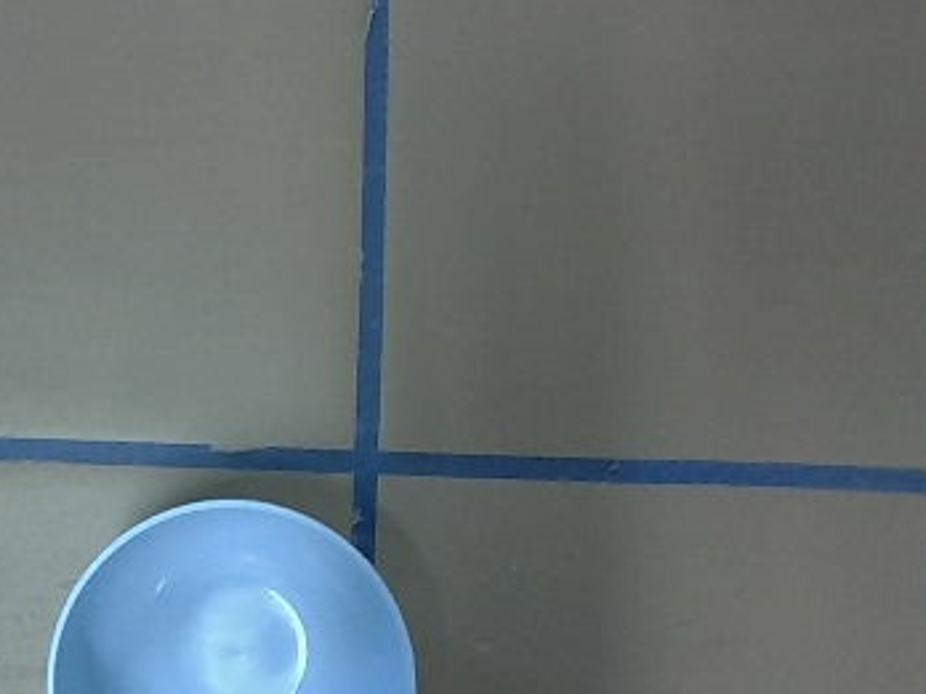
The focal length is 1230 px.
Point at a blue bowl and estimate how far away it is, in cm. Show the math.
Position in the image: (232, 690)
Opposite edges: (49, 684), (413, 684)
Size in pixels = 413 - 49 = 364 px
True size: about 14.0 cm
Distance = focal length * true size / size in pixels = 1230 * 14.0 / 364 = 47.3 cm
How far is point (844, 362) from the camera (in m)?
0.50
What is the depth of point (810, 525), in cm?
50.2
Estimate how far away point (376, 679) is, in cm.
48.9
